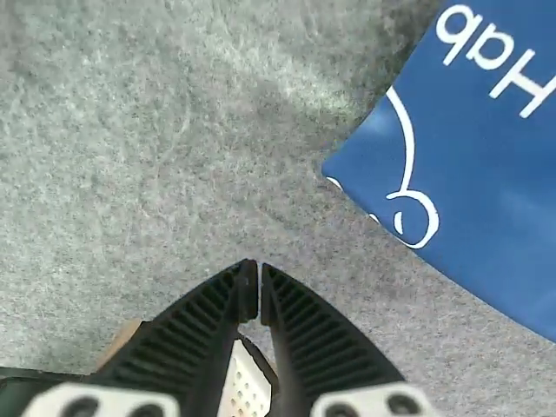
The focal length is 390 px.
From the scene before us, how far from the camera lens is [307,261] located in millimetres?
235

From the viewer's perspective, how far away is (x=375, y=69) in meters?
0.189

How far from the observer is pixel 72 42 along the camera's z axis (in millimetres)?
186

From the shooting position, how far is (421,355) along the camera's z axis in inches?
10.47

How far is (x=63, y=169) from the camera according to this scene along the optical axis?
213 millimetres

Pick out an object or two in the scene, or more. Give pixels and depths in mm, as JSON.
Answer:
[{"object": "blue shirt", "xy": [487, 156], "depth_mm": 152}]

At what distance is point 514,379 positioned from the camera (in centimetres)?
27.4

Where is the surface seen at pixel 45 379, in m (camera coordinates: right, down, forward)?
(-0.168, 0.119, 0.273)

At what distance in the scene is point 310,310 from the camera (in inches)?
4.23

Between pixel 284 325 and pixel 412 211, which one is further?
pixel 412 211

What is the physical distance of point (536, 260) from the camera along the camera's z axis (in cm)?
15.8

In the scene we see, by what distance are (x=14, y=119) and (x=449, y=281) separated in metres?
0.259

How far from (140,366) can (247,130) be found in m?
0.140

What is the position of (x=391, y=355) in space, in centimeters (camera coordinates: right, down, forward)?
(7.1, 10.0, 26.7)

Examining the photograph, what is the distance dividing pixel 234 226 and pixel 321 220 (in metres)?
0.050

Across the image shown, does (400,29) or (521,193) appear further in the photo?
(400,29)

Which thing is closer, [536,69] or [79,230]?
[536,69]

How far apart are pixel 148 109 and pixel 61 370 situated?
8.03 inches
